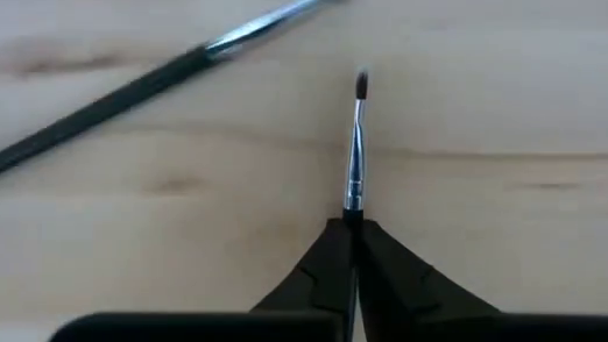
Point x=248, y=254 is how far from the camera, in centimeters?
12.0 cm.
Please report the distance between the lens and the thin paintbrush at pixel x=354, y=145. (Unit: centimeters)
11.1 cm.
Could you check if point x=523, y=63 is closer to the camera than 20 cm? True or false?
True.
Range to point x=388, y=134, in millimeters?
110 mm.
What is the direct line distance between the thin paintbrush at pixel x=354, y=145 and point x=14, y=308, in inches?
4.9 in.
